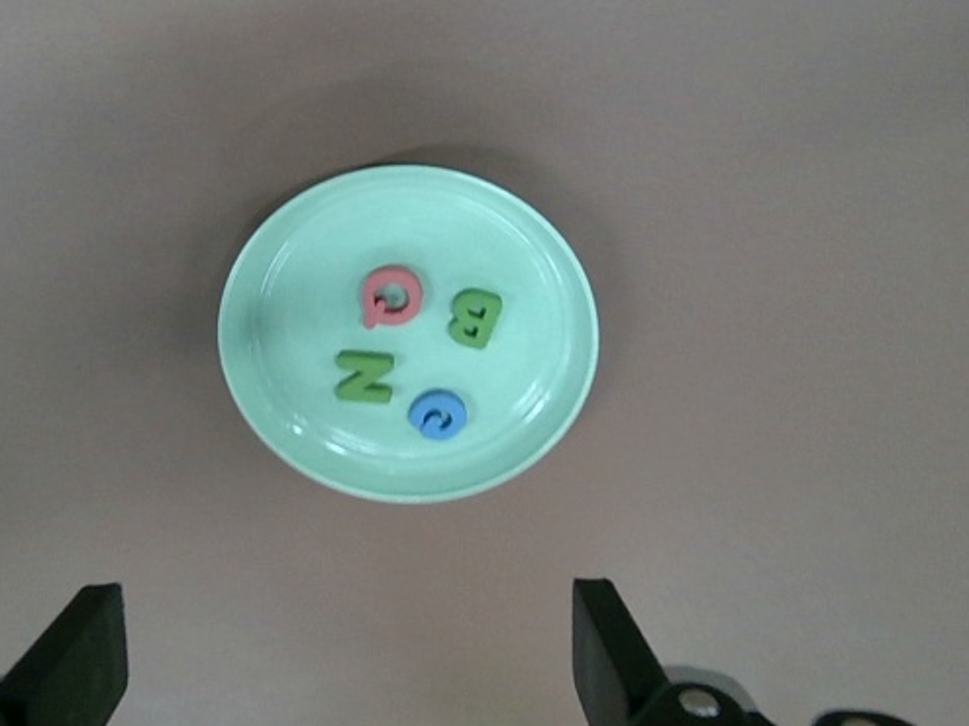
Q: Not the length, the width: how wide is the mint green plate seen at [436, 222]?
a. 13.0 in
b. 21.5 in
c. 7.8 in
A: c
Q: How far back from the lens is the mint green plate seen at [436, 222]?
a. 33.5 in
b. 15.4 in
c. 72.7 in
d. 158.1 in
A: b
